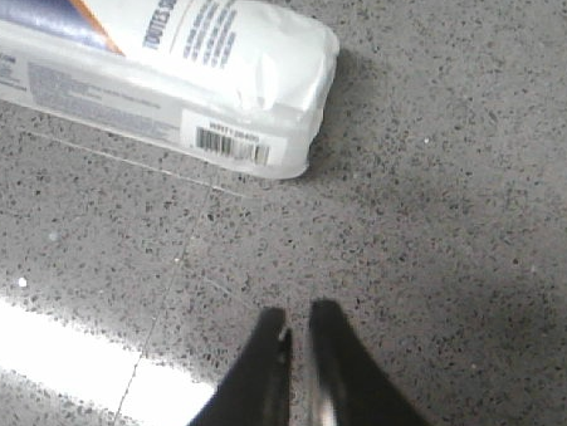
[INFO] pixel (390, 297) depth: 299 mm
[INFO] pixel (112, 108) depth: 270 mm
[INFO] pixel (39, 145) depth: 309 mm
[INFO] pixel (272, 29) depth: 244 mm
[INFO] pixel (140, 346) depth: 294 mm
[INFO] pixel (44, 29) depth: 251 mm
[INFO] viewer distance to pixel (81, 120): 294 mm
[INFO] line length pixel (140, 346) to pixel (44, 29): 146 mm
